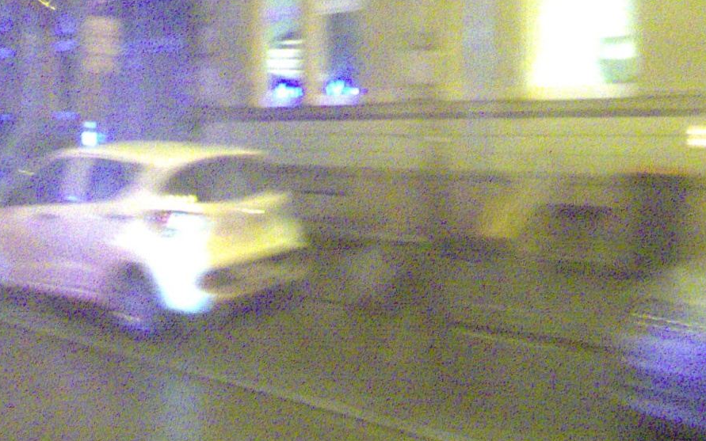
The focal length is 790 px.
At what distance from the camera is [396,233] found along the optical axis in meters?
9.95

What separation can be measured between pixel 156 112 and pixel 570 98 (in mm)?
7042

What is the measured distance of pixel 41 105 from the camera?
48.5 ft

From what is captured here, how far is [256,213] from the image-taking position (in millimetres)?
6476

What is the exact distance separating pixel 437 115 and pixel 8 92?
36.0 feet

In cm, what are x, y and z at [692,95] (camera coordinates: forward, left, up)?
(808, -332, 122)

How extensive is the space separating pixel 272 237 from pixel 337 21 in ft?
15.1

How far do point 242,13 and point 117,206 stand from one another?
5.81 metres

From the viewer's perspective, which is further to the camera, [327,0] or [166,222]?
[327,0]

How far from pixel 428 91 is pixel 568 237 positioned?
2.28 meters

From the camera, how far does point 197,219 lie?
6021mm

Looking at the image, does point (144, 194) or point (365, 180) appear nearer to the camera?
point (144, 194)

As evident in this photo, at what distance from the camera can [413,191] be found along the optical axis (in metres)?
9.74

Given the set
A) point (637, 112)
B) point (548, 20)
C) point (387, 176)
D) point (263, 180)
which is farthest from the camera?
point (387, 176)

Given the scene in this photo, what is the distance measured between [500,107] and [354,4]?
254 centimetres

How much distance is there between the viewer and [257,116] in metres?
11.0

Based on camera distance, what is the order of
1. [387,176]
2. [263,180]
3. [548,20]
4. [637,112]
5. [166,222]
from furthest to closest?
[387,176] > [548,20] > [637,112] > [263,180] > [166,222]

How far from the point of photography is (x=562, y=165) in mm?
8935

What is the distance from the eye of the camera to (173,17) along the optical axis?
12.6 metres

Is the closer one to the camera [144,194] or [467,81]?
[144,194]

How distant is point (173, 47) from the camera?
12.8 meters

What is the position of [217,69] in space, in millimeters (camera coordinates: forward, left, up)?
(11636, 2045, 2207)

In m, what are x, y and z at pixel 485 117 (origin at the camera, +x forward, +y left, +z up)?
(9.28, -1.52, 1.17)
